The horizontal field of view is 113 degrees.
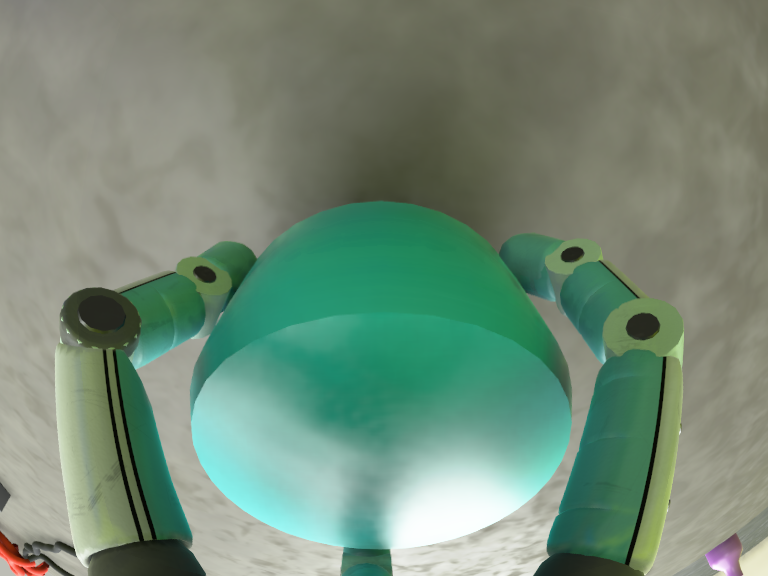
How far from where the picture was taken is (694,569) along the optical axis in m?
0.672

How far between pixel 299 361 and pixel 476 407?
36 millimetres

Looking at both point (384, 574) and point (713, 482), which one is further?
point (713, 482)

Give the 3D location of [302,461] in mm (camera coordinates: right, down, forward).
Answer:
(-18, 38, 79)

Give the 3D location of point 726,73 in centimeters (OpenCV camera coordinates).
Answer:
(17.3, -10.8, 12.1)

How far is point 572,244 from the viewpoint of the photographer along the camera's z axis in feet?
0.323

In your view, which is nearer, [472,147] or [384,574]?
[384,574]

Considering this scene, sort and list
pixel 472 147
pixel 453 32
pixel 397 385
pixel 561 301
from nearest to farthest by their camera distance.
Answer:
pixel 397 385 → pixel 561 301 → pixel 453 32 → pixel 472 147

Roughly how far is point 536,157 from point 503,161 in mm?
15

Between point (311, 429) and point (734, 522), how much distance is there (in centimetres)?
89.9

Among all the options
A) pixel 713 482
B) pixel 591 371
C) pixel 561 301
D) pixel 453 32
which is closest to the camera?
pixel 561 301

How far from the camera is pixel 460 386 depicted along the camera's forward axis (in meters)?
0.071

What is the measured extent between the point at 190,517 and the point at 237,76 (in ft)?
1.209

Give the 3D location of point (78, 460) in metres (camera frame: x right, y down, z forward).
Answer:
(-0.046, 0.026, 0.042)

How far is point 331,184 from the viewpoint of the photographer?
155 mm

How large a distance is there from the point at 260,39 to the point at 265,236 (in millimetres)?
84

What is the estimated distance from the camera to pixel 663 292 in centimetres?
18.2

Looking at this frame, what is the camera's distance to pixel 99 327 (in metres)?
0.060

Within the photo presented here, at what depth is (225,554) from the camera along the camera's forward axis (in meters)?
0.340

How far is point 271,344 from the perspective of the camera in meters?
0.069

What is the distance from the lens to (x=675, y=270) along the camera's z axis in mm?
175

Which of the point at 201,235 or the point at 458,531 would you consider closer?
the point at 458,531

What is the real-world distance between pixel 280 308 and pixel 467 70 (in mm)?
119
